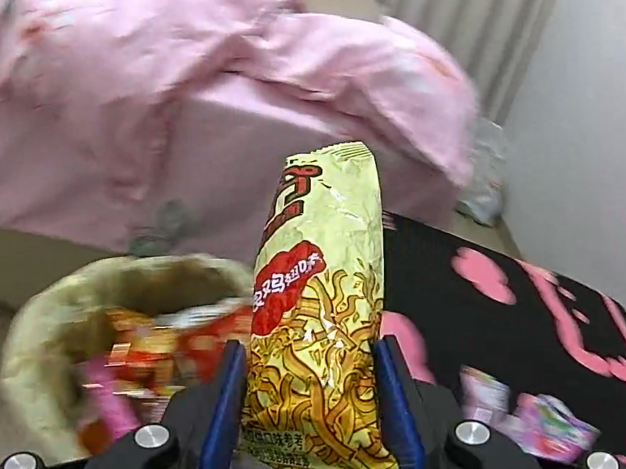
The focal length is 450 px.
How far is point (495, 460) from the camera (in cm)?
6.7
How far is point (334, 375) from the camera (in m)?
0.103
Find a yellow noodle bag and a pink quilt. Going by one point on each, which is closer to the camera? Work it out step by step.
Yellow noodle bag: at (310, 405), depth ≈ 10.0 cm
Pink quilt: at (41, 96), depth ≈ 43.2 cm
Comparison: 10.0 < 43.2
Closer: yellow noodle bag
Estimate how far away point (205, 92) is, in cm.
52.3
